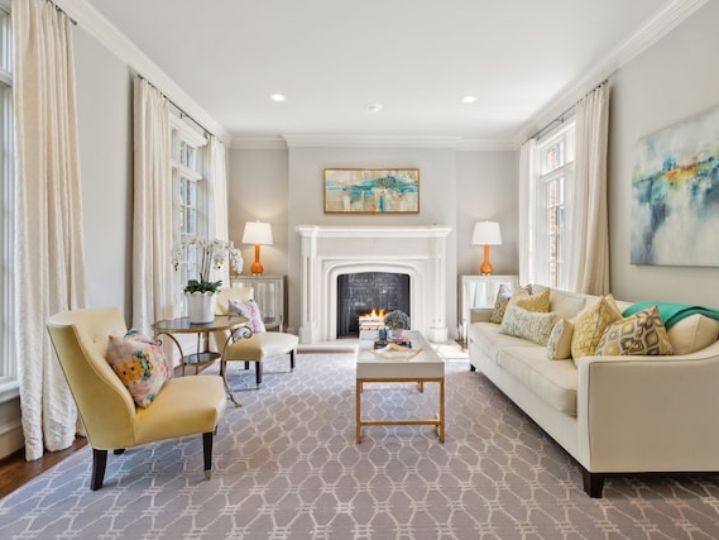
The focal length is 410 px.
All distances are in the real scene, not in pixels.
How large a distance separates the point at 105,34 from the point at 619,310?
14.3 feet

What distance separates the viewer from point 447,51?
3.44 metres

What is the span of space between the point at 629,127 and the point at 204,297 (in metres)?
3.84

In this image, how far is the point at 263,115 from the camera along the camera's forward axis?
5107 mm

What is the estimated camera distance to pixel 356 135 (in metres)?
5.82

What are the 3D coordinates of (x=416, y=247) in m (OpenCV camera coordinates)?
(0.82, -0.33, 5.82)

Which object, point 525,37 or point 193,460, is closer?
point 193,460

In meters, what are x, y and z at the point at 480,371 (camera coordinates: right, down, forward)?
(1.23, 1.02, 4.08)

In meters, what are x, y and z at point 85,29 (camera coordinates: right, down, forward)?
(-1.99, -1.75, 3.05)

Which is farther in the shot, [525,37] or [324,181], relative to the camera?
[324,181]

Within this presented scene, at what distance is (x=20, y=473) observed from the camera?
2355mm

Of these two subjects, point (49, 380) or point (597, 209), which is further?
point (597, 209)

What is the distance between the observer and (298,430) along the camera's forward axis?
114 inches

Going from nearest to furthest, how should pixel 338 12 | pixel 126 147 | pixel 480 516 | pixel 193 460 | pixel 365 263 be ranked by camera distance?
pixel 480 516 < pixel 193 460 < pixel 338 12 < pixel 126 147 < pixel 365 263

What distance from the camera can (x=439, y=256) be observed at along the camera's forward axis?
576 cm

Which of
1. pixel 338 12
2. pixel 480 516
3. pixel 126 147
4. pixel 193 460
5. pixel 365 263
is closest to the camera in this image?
pixel 480 516

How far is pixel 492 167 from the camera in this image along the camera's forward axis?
242 inches

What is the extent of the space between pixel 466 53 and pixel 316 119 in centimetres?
226

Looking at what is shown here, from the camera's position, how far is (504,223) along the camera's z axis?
6113 millimetres

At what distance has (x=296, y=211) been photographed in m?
5.96

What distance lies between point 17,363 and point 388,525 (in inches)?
94.5

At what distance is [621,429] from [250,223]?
16.1 ft

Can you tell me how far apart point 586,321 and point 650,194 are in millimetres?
1263
